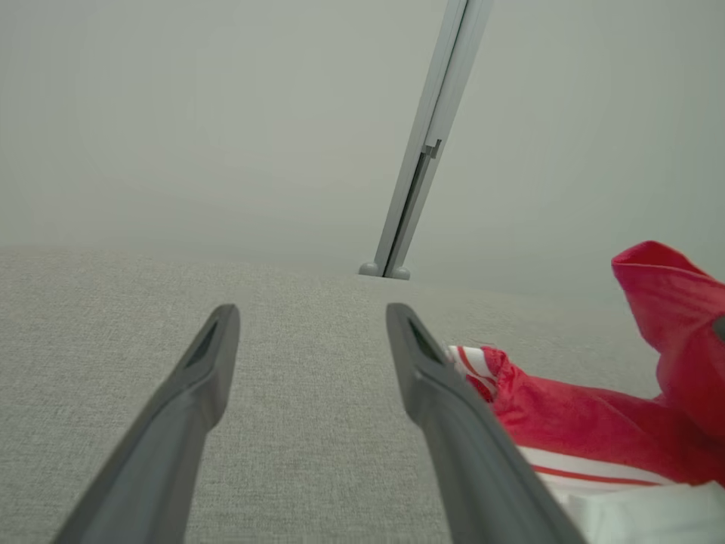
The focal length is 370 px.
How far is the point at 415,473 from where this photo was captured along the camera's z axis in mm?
213

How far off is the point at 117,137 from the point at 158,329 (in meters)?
0.51

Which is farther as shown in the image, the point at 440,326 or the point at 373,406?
the point at 440,326

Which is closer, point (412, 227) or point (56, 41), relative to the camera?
point (56, 41)

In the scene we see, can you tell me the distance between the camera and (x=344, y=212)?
744mm

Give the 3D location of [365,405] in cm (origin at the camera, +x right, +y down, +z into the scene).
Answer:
(0.2, 9.1, 24.9)

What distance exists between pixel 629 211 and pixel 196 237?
919 millimetres

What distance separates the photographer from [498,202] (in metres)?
0.80

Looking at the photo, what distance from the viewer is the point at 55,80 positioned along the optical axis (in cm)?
54.4

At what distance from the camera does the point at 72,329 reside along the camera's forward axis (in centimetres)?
24.7

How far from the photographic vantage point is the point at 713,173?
0.84m

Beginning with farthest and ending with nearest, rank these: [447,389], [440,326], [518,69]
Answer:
[518,69], [440,326], [447,389]

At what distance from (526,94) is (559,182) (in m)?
0.20

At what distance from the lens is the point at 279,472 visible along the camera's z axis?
0.19 metres

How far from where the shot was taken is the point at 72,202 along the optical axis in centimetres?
63.2

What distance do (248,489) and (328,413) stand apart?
0.229ft

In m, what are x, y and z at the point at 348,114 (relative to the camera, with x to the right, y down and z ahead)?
(-0.026, -0.278, 0.664)

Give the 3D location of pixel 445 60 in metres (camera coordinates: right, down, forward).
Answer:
(0.141, -0.362, 0.659)

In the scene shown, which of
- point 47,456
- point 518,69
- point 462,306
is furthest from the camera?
point 518,69

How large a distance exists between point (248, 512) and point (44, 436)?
11.9 centimetres

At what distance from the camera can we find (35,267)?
31.5 centimetres

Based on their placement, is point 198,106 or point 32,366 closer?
point 32,366

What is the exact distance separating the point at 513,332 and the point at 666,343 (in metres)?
0.18
